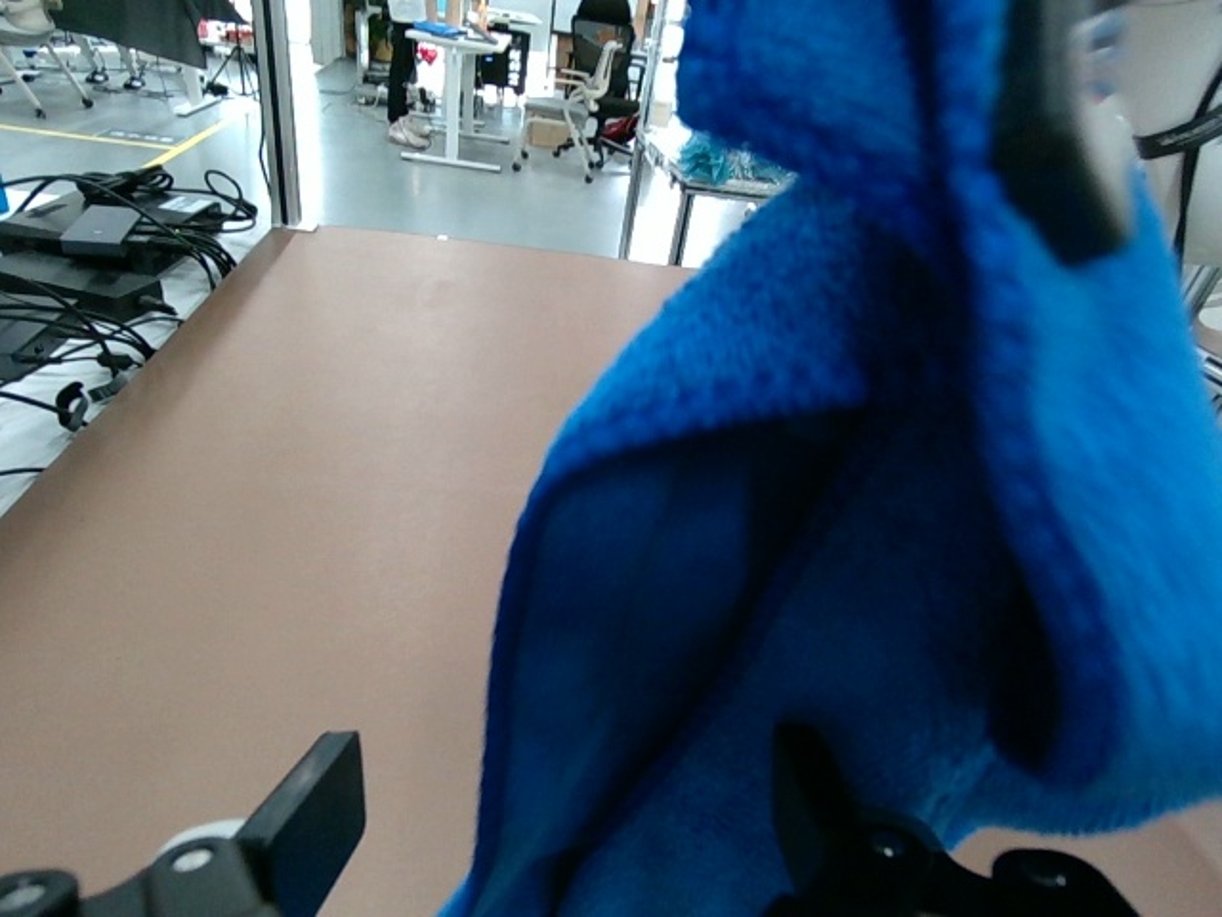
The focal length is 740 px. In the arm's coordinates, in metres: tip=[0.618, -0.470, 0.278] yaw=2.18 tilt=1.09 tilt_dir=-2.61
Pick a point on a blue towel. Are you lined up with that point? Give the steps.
Blue towel: pixel (888, 497)
Going straight down, the gripper lands at: (570, 746)
Offset right in the image ≈ 0.044 m
Offset up in the image ≈ -0.006 m, ignoring height (the point only appears above the landing spot because of the viewpoint)
Image right, in the arm's axes = (cos(yaw), sin(yaw)) = (cos(2.18), sin(2.18)) = (-0.572, 0.820)
Image up, in the arm's axes = (-sin(yaw), cos(yaw)) = (-0.820, -0.572)
Move = offset right × image right + offset up × image up = 0.044 × (-0.572, 0.820) + (-0.006) × (-0.820, -0.572) = (-0.020, 0.040) m
New position = tip + move = (0.618, -0.470) + (-0.020, 0.040) = (0.598, -0.430) m
Length of the move = √((-0.020)² + 0.040²) = 0.045 m
Lined up (within 0.02 m)? 0.045 ≥ 0.02, so no
